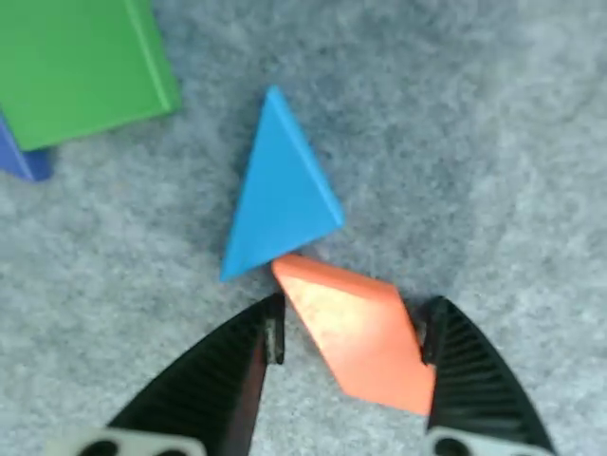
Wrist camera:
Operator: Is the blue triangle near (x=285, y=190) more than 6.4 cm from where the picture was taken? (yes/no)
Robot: yes
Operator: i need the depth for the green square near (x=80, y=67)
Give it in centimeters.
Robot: It's 8.4 cm away.
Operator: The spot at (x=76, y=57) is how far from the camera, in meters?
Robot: The camera is 0.084 m from the spot at (x=76, y=57).
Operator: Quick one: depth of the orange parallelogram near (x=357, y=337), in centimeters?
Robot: About 11.2 cm.
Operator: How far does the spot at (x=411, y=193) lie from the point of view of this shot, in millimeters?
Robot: Looks like 106 mm.
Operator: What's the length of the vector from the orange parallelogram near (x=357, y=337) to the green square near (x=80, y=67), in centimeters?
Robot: roughly 8.8 cm
